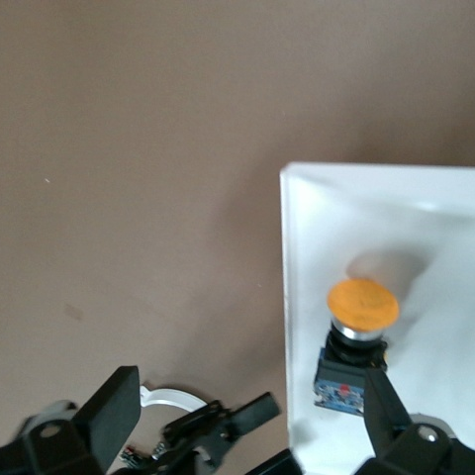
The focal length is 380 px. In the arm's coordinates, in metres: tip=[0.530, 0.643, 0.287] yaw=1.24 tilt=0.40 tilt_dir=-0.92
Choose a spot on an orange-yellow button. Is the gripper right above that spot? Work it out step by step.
Orange-yellow button: pixel (362, 304)
Spot straight below the gripper: (289, 285)
Offset right in the picture: about 0.043 m
Offset up in the picture: about 0.006 m (measured in the arm's xy plane; from this camera angle, the point appears below the landing spot)
Picture right, in the arm's axes = (cos(yaw), sin(yaw)) = (cos(1.24), sin(1.24)) = (0.325, 0.946)
Picture up, in the arm's axes = (-sin(yaw), cos(yaw)) = (-0.946, 0.325)
Move = offset right * picture right + offset up * picture up = 0.043 * (0.325, 0.946) + 0.006 * (-0.946, 0.325) = (0.008, 0.043) m
Target = tip + move = (0.530, 0.643) + (0.008, 0.043) = (0.538, 0.686) m
Length of the move = sqrt(0.008^2 + 0.043^2) = 0.044 m
Lined up (within 0.02 m)? 0.044 >= 0.02, so no
